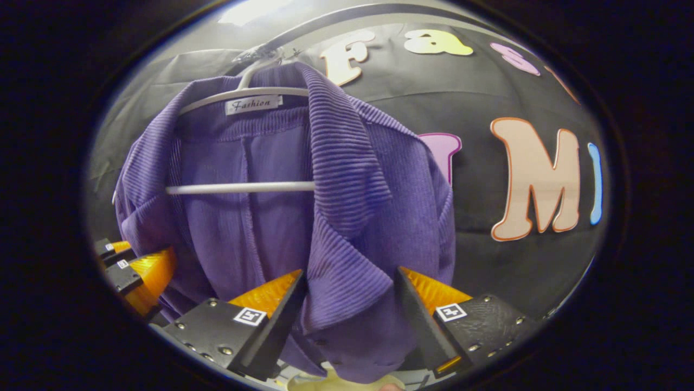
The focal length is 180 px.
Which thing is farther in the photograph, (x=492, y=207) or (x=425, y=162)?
(x=492, y=207)

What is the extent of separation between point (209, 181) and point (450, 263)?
0.256 meters

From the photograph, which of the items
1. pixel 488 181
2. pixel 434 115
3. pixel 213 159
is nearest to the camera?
pixel 213 159

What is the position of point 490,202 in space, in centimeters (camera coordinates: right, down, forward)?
(31.7, 0.5, 29.3)

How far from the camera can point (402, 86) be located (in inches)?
14.22

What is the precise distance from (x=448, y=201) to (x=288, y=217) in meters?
0.152

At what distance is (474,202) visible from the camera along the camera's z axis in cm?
31.7

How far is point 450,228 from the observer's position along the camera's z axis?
6.14 inches

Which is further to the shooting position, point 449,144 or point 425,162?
point 449,144

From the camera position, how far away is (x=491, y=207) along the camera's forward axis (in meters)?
0.293

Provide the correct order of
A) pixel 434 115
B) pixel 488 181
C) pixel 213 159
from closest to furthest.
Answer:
pixel 213 159 → pixel 488 181 → pixel 434 115

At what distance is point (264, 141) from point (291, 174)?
4.3cm

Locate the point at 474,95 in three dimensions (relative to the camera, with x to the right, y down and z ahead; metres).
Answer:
(0.306, -0.286, 0.259)

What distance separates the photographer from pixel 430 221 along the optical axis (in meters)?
0.139

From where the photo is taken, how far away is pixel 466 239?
0.338 meters

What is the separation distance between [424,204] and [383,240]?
5.0 cm

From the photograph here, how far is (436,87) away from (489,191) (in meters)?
0.317

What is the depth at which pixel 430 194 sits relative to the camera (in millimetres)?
141

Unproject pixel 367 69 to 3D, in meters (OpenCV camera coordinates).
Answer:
(0.062, -0.488, 0.417)

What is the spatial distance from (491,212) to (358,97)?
1.640 feet

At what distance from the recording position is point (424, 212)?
138 mm

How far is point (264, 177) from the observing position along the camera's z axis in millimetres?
127

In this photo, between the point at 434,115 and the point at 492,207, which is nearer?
the point at 492,207
